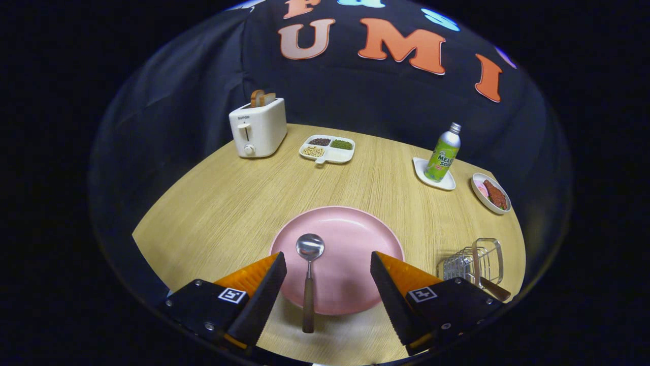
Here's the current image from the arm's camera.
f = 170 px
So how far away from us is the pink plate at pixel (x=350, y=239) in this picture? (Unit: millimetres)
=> The depth is 266 mm.
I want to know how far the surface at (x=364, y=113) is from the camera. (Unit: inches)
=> Its depth is about 25.2 in.
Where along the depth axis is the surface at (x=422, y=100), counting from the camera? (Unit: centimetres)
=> Depth: 50.3 cm.
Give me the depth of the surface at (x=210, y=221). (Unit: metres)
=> I'd say 0.270 m.
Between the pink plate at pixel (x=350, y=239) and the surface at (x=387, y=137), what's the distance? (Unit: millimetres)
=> That's roughly 597 mm.
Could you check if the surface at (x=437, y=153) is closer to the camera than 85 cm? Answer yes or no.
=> yes
